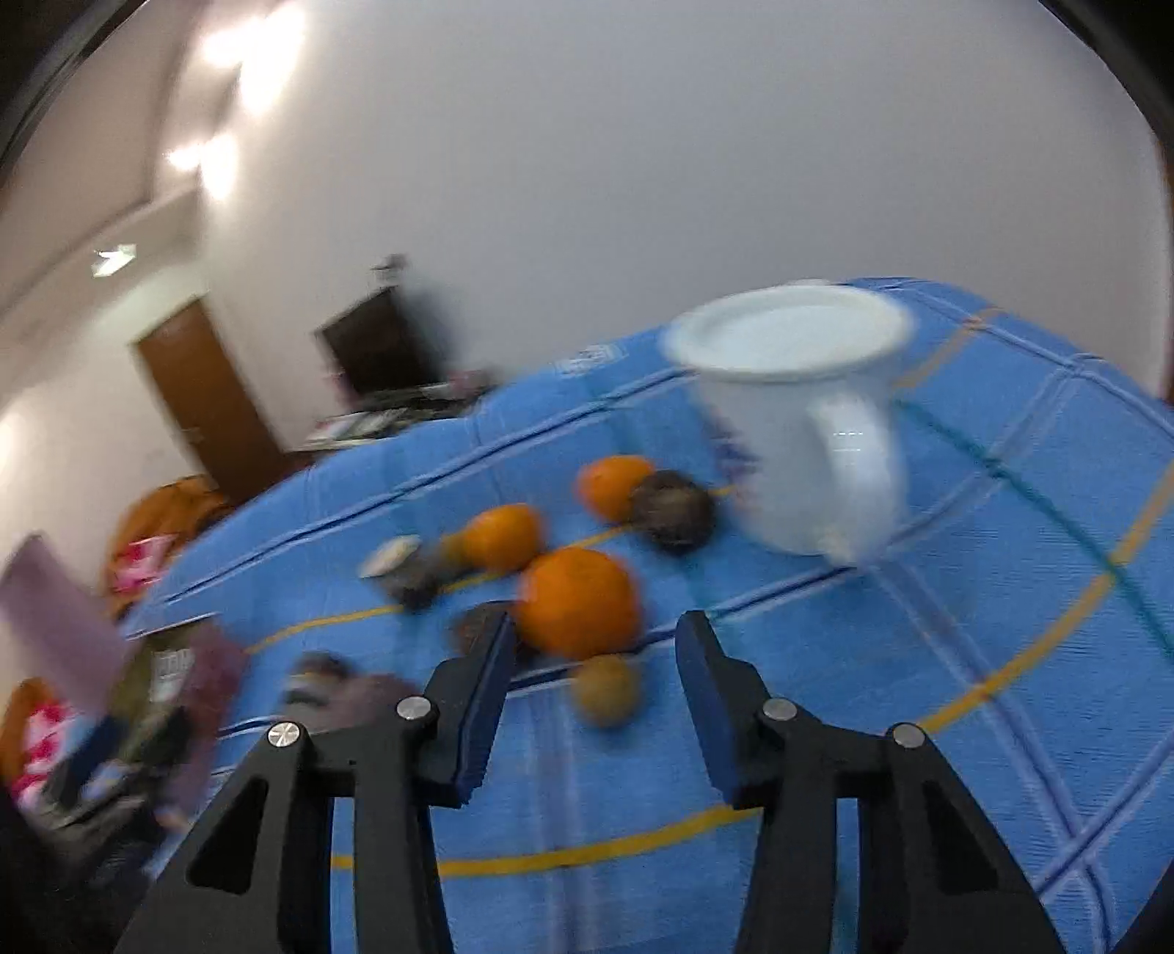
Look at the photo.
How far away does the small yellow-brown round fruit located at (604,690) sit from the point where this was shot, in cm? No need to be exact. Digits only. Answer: 15
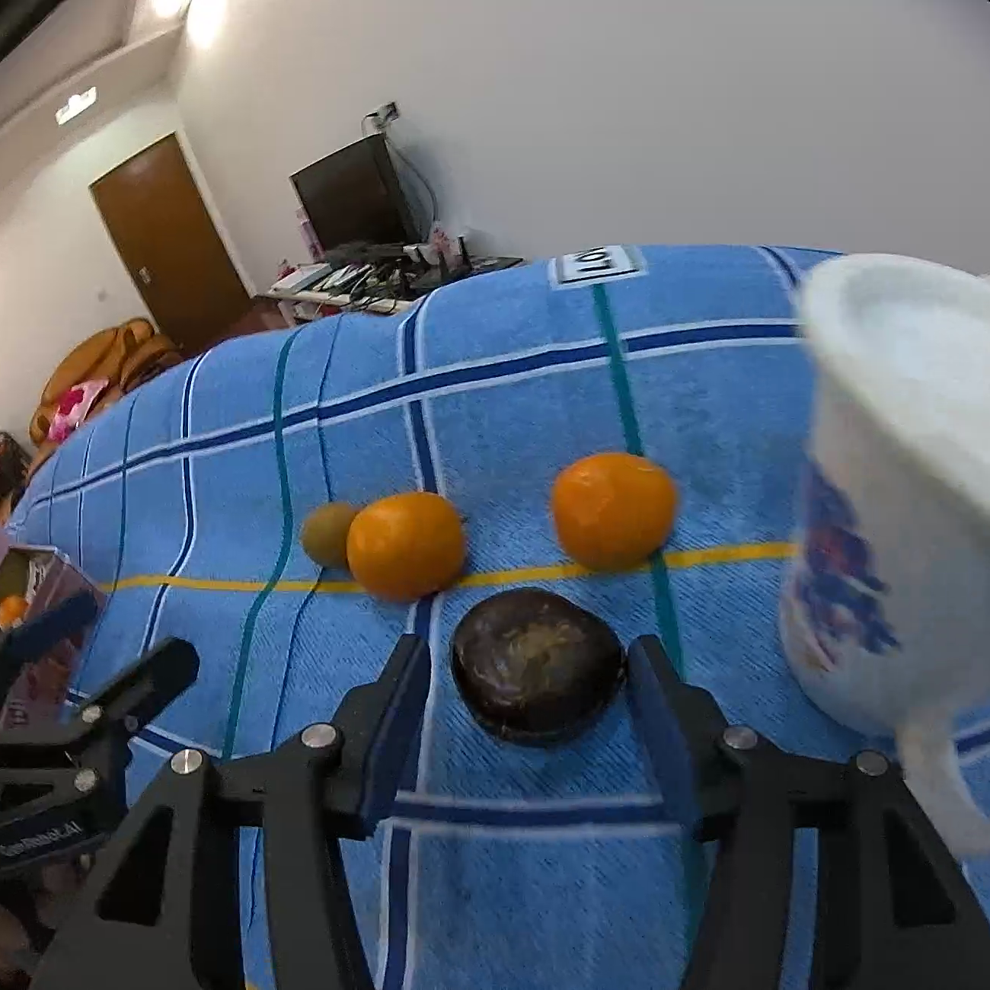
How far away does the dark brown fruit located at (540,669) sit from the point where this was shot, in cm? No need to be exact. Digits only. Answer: 10
